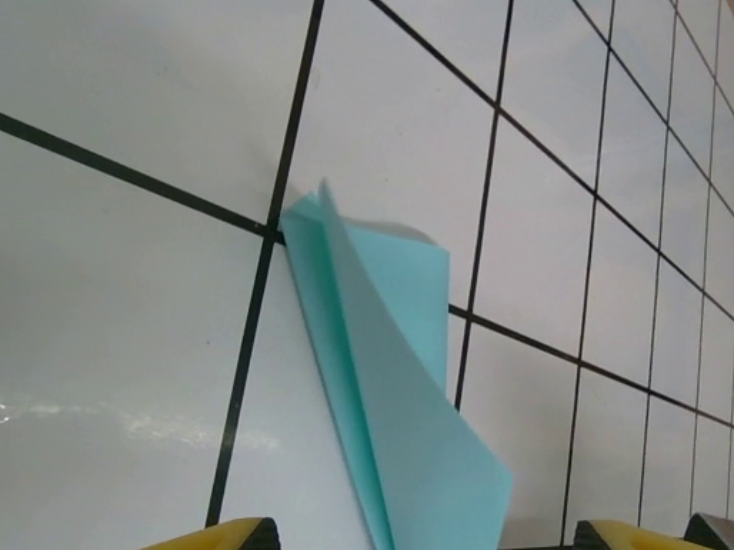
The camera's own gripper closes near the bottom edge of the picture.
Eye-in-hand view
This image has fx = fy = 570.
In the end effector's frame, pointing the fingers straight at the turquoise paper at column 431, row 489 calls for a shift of 3 millimeters to the right and 65 millimeters down.
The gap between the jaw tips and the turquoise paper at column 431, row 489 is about 109 millimeters.
